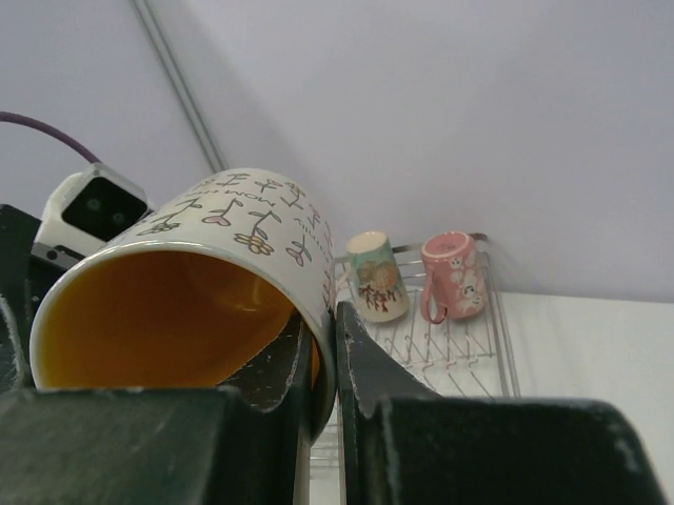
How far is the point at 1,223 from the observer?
215 mm

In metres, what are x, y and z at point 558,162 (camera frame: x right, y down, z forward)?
(0.314, -0.132, 0.579)

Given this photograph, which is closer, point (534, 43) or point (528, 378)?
point (534, 43)

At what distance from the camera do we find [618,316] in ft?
1.965

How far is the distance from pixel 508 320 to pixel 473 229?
161 mm

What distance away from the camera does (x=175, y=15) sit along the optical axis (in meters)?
0.798

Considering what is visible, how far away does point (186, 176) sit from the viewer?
898 mm

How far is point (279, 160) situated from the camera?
33.97 inches

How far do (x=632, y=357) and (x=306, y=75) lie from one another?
655 millimetres

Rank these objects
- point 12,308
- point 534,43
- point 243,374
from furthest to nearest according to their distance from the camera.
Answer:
point 534,43, point 12,308, point 243,374

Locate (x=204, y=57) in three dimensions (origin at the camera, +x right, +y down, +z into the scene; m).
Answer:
(-0.264, -0.397, 0.817)

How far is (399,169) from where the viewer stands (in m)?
0.724

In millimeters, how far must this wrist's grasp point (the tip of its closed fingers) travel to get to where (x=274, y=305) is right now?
59

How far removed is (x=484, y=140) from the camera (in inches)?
24.30

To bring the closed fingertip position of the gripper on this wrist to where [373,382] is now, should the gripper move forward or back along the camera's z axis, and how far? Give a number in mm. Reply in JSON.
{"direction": "back", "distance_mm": 69}

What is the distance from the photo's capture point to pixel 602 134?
531mm

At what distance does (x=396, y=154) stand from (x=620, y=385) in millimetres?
466

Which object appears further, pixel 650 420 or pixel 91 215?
pixel 650 420

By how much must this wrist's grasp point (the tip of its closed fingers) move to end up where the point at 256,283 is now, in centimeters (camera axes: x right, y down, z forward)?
(-3.5, -0.7, 5.2)

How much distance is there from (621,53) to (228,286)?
21.28 inches

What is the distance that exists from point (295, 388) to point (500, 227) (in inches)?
26.30

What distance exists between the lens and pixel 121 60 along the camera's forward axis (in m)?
0.780

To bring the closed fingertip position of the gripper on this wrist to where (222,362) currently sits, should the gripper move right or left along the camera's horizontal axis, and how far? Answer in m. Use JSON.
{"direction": "left", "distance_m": 0.045}

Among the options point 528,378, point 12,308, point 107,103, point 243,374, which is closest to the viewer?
point 243,374

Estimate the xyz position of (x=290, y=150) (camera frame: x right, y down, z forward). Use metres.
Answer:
(-0.094, -0.212, 0.833)

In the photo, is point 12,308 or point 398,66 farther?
point 398,66

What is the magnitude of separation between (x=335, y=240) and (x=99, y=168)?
0.652 m
